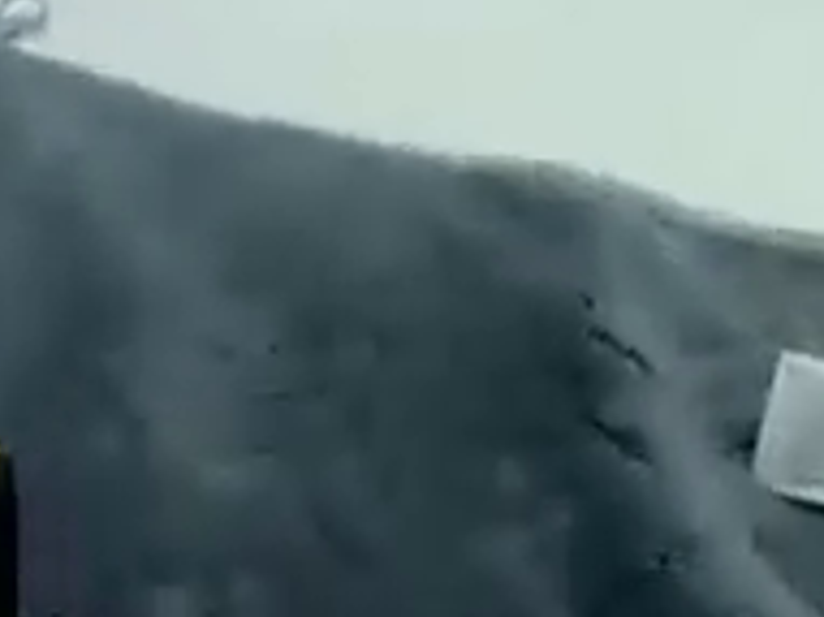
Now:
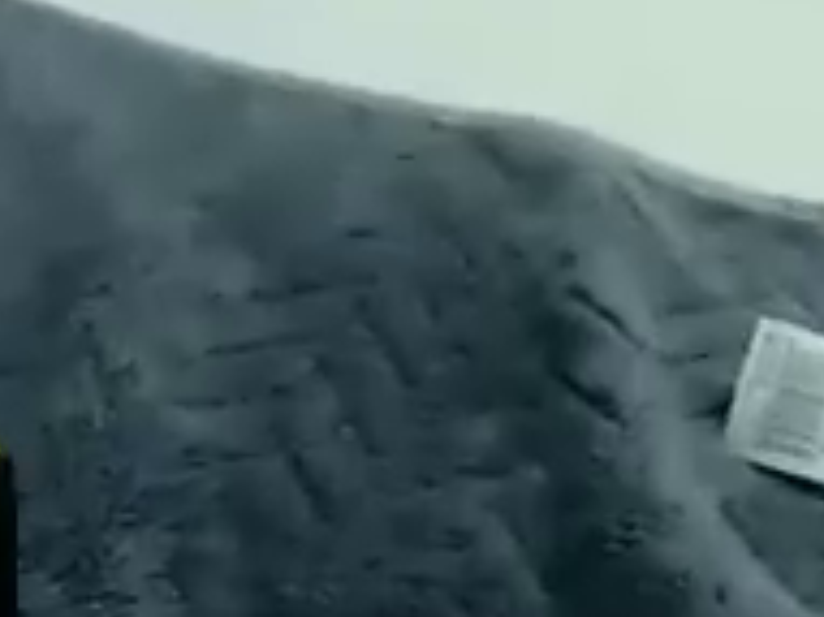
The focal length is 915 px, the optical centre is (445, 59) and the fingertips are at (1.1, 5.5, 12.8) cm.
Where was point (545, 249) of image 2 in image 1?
[565, 292]
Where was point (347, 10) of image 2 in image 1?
[345, 64]
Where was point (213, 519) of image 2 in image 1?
[245, 571]
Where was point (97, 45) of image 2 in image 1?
[102, 99]
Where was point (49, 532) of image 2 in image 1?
[77, 585]
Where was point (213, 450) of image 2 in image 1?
[243, 504]
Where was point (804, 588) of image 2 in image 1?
out of view
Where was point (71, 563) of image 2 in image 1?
[100, 613]
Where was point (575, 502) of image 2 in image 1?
[606, 541]
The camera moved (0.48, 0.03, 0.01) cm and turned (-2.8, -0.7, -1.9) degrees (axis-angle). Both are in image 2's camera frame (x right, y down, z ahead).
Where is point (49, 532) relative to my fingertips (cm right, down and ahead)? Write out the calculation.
Match in image 1: (77, 585)
Lens distortion: large, but it has little effect on this depth
Without the rotation = (77, 585) rotated by (2.8, 0.7, 1.9) degrees = (83, 513)
Shift in x = 83 - 49 = 34 px
Pixels from centre = 83 - 445 = -362 px
Depth = (focal length * move right - pixels from centre * move ahead) / shift = (915 * 0.48 - (-362) * 0.01) / 34 = (439.2 - (-3.62)) / 34 = 442.82 / 34 = 13.0 cm
Right of the camera ≈ -6.7 cm
Down from the camera ≈ 8.1 cm
From the fingertips = (right, down, depth) - fingertips = (-6.7, 8.1, 13.0) - (1.1, 5.5, 12.8) = (-7.8, 2.6, 0.2) cm
Would the fingertips close on that exact spot? no
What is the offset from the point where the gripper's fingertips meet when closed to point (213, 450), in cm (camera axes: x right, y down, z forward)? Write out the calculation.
Match in image 1: (243, 504)
Lens distortion: too large to triangulate
Depth by eye ≈ 16.0 cm
Right of the camera ≈ -4.4 cm
Down from the camera ≈ 7.5 cm
From the fingertips = (right, down, depth) - fingertips = (-4.4, 7.5, 16.0) - (1.1, 5.5, 12.8) = (-5.5, 2.0, 3.2) cm
Would the fingertips close on that exact spot? no
